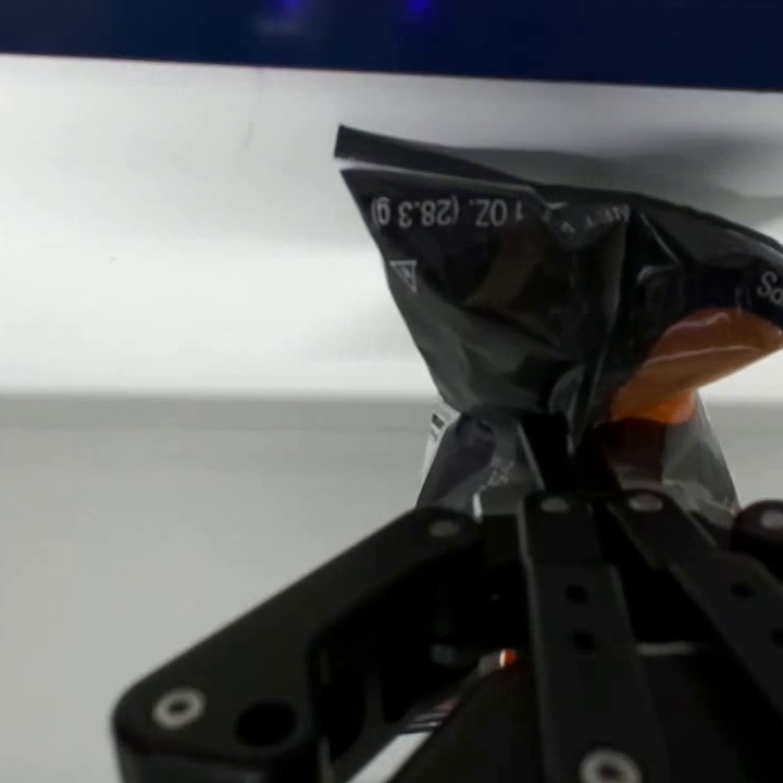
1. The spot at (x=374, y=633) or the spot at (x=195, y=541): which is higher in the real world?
The spot at (x=374, y=633).
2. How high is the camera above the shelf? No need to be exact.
0.10 metres.
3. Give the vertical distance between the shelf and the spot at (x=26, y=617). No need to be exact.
0.10 metres.
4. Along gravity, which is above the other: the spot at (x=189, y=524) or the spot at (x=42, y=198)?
The spot at (x=189, y=524).
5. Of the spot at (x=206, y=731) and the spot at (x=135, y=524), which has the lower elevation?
The spot at (x=135, y=524).
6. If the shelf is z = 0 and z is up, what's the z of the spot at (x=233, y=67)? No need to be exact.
0.00 metres.
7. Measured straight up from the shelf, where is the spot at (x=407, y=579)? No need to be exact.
0.10 metres.
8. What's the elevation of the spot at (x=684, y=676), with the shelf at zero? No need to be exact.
0.11 metres.
